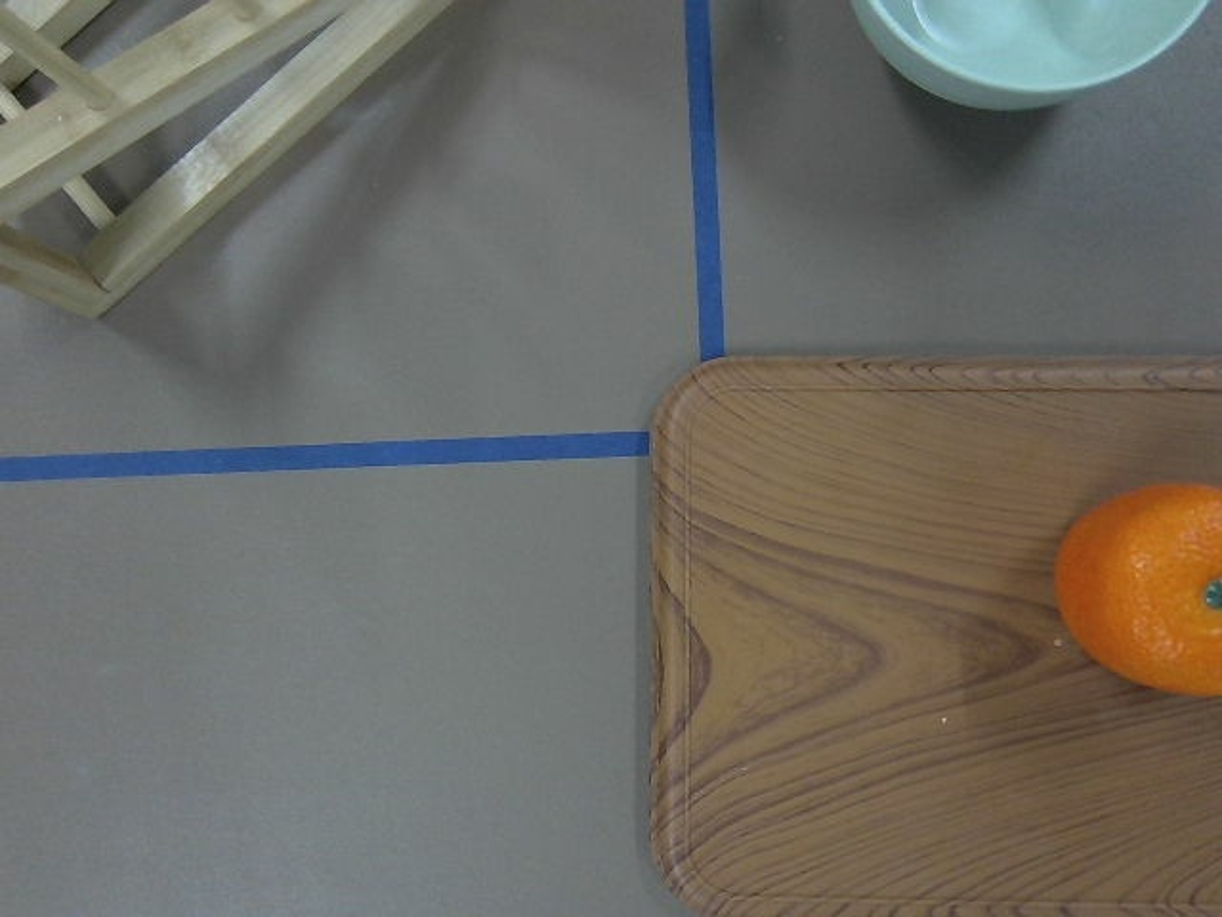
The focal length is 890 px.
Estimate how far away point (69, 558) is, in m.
0.36
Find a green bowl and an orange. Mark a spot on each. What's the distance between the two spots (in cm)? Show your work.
Green bowl: at (978, 52), depth ~ 35.0 cm
Orange: at (1138, 562), depth ~ 28.7 cm
Difference in the image plane ~ 19.6 cm
Depth difference = 35.0 - 28.7 = 6.3 cm
Straight-line distance = sqrt(difference in the image plane**2 + depth difference**2) = sqrt(19.6**2 + 6.3**2) = 20.6 cm
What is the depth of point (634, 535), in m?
0.35
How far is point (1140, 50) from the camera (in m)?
0.31
